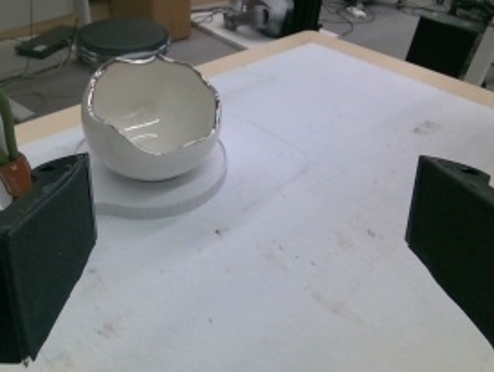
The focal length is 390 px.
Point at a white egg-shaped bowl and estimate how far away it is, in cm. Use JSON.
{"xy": [150, 98], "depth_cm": 42.1}
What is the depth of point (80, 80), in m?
2.042
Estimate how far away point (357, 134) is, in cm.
51.2
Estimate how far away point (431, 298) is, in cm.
31.5
